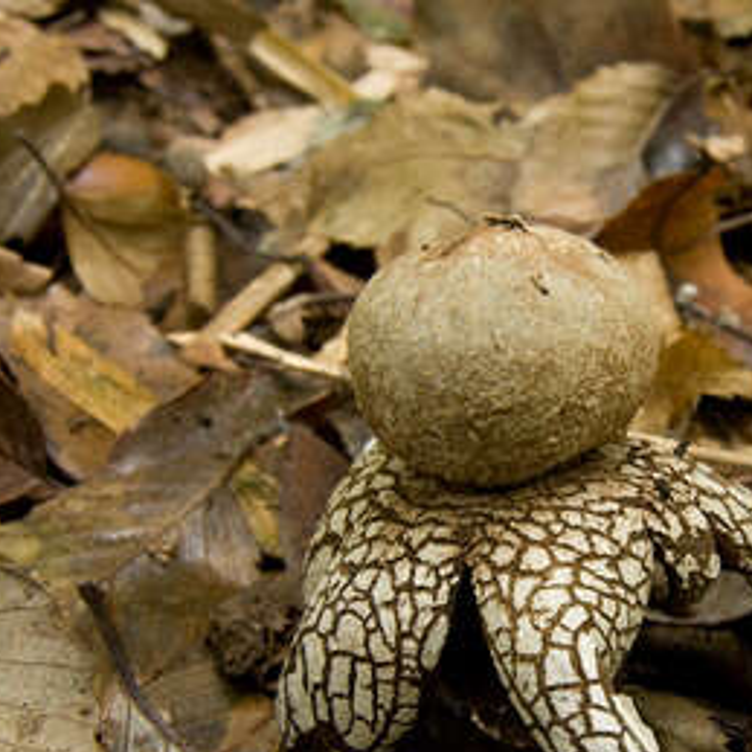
[request] What gripper opening do I need for the brown dome of fungus?
[reply] Roughly 2.2 cm.
[request] For this image, determine the depth of the brown dome of fungus.
[reply] Roughly 11.3 cm.
[request] What's the camera depth reading for the false earthstar?
[reply] Roughly 12.0 cm.
[request] Can you estimate how far the false earthstar near <521, 524> is from the brown dome of fungus near <500, 352>?
[reply] Roughly 1.4 cm.
